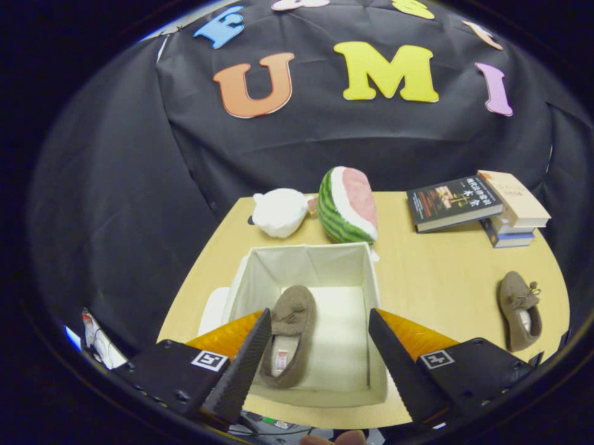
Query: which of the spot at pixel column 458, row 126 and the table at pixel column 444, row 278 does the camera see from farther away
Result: the spot at pixel column 458, row 126
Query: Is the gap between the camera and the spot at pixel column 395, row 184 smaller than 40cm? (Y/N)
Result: N
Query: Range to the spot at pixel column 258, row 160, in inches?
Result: 31.1in
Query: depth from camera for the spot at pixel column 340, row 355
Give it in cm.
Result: 26.9cm
